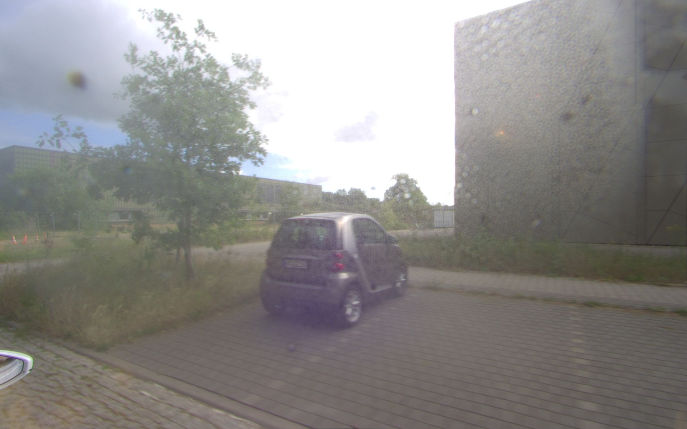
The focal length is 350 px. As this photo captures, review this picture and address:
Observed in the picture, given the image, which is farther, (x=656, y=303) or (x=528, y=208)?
(x=528, y=208)

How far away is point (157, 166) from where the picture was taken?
5611 millimetres

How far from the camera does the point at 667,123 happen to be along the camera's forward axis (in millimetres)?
12714

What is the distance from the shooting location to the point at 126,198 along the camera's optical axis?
278 inches

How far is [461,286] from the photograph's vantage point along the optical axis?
7160mm

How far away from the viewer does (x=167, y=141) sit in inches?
276

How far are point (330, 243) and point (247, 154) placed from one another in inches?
145

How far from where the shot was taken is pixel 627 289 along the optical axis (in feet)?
21.9

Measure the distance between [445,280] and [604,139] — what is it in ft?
35.4

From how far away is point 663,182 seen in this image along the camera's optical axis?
1279 cm

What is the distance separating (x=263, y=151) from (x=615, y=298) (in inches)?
280

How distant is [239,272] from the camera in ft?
28.1

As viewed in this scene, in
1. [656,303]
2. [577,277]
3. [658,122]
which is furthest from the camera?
[658,122]

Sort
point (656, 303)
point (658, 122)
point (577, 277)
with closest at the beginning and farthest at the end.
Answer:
1. point (656, 303)
2. point (577, 277)
3. point (658, 122)

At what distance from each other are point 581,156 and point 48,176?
4477cm

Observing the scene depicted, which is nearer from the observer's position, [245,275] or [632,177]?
[245,275]

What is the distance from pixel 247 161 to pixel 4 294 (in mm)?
4663

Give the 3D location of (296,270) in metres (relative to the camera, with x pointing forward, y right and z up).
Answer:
(5.09, -0.69, -0.69)

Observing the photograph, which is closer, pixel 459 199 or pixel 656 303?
pixel 656 303

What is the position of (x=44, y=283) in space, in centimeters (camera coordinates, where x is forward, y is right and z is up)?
(637, -543, -109)

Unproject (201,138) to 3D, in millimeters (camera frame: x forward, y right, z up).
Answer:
(7108, -2887, 1600)

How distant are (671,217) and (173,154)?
16207 mm

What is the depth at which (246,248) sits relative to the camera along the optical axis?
640 inches
